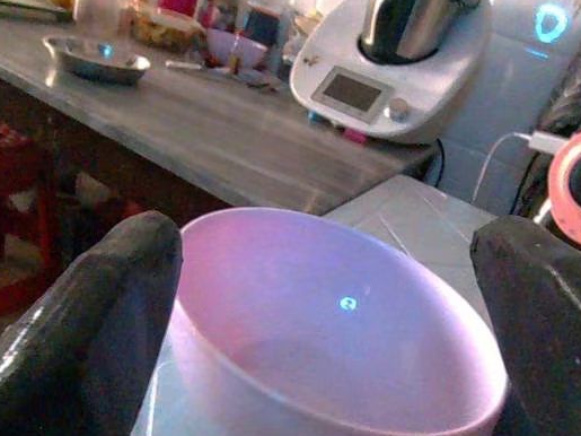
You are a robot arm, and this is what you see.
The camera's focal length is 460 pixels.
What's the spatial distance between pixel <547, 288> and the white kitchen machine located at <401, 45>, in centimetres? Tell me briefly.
Estimated: 78.8cm.
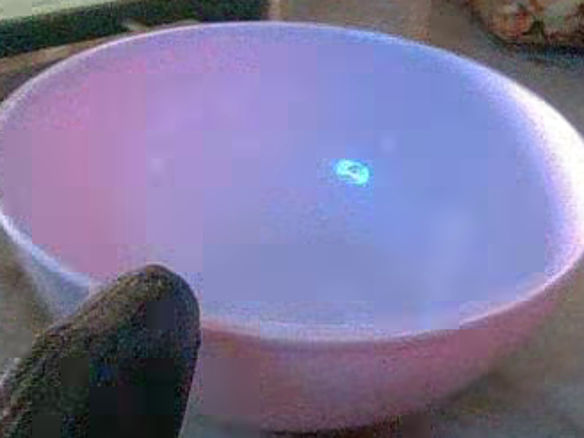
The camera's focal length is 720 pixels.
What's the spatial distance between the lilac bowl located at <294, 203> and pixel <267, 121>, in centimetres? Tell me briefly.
Estimated: 2.6cm.
